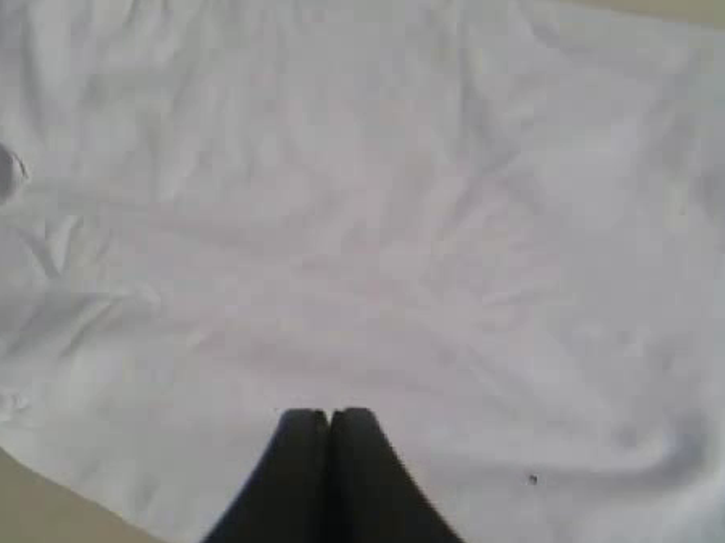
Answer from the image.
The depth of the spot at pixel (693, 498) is 275mm.
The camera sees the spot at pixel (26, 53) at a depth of 336mm.
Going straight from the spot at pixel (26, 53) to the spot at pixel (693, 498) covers 313mm.
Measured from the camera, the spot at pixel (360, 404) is 299mm away.
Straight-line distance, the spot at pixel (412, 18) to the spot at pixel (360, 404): 154mm.
